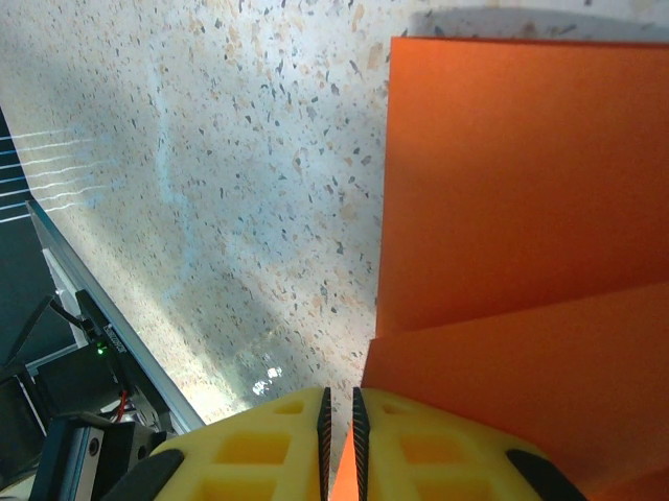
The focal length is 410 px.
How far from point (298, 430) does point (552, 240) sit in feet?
0.165

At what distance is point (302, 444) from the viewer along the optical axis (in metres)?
0.064

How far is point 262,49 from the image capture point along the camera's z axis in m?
0.104

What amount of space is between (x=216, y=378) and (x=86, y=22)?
18.3 cm

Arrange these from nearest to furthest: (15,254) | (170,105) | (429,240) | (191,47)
1. (429,240)
2. (191,47)
3. (170,105)
4. (15,254)

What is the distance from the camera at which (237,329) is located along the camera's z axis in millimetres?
178

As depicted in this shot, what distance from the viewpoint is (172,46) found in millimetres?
135

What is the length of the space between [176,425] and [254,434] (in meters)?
0.320

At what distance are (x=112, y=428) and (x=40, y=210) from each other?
48.2cm

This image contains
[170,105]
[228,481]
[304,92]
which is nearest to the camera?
[228,481]

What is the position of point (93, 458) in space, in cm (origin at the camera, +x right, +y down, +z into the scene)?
(-8.5, 7.2, 14.2)

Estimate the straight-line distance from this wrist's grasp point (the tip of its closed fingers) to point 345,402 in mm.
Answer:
43

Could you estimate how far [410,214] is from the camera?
0.078 metres

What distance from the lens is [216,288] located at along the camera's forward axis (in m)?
0.178

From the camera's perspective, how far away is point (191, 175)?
0.158 metres

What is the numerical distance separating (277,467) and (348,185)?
2.47 inches

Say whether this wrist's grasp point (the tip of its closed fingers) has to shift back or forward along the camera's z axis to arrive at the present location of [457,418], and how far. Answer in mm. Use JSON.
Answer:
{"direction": "back", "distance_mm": 20}

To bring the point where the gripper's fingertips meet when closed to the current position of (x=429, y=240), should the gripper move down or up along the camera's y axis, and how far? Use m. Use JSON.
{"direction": "up", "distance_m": 0.037}

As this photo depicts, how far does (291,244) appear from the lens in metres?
0.125

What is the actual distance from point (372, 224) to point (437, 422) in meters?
0.046

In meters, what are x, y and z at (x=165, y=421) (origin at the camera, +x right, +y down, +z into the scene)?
(-0.147, 0.144, 0.350)

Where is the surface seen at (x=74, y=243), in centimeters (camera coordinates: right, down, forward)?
(-25.8, -1.1, 40.0)

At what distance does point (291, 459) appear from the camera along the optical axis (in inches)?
2.35

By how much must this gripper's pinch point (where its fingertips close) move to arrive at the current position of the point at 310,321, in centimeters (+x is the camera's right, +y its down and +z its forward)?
(-0.9, -1.3, 3.9)

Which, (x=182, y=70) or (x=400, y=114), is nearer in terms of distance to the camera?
(x=400, y=114)

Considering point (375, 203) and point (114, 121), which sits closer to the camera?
point (375, 203)

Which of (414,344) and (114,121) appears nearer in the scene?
(414,344)
